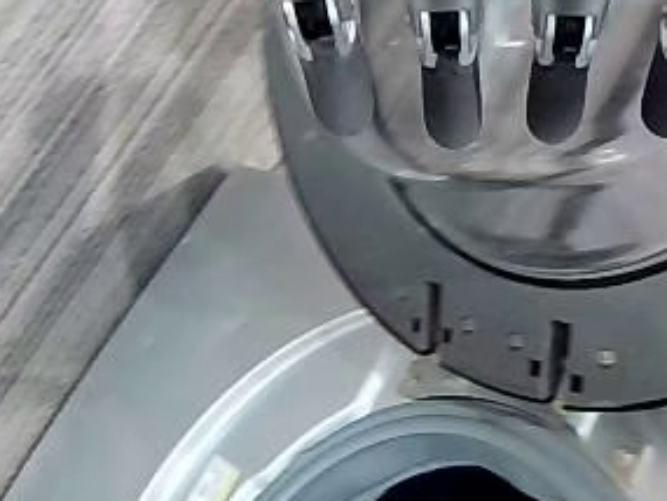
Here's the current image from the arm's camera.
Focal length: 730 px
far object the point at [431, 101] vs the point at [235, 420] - the point at [235, 420]
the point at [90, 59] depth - 66.8 centimetres
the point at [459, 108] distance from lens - 17.8 centimetres
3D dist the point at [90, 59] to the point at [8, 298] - 20.6 centimetres
